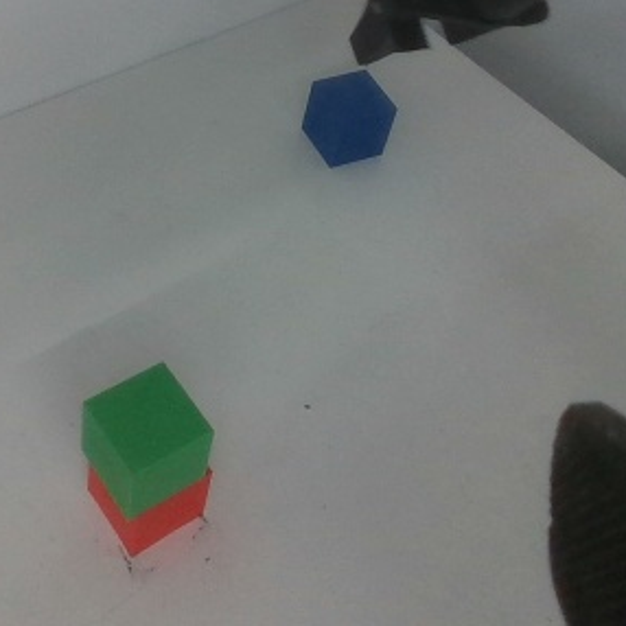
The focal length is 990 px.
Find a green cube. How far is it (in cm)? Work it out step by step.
Pixel: (145, 430)
Edges: (115, 385), (178, 491)
Apparent size = sqrt((178 - 115)**2 + (491 - 385)**2) = 123 px
Real size ~ 6.6 cm
Depth = focal length * real size / apparent size = 990 * 6.6 / 123 = 53.1 cm
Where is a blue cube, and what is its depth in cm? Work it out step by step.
Pixel: (351, 110)
Edges: (305, 128), (394, 106)
Apparent size = sqrt((394 - 305)**2 + (128 - 106)**2) = 92 px
Real size ~ 7.6 cm
Depth = focal length * real size / apparent size = 990 * 7.6 / 92 = 81.8 cm
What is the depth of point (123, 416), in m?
0.504
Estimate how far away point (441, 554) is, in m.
0.582
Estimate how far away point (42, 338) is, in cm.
66.4
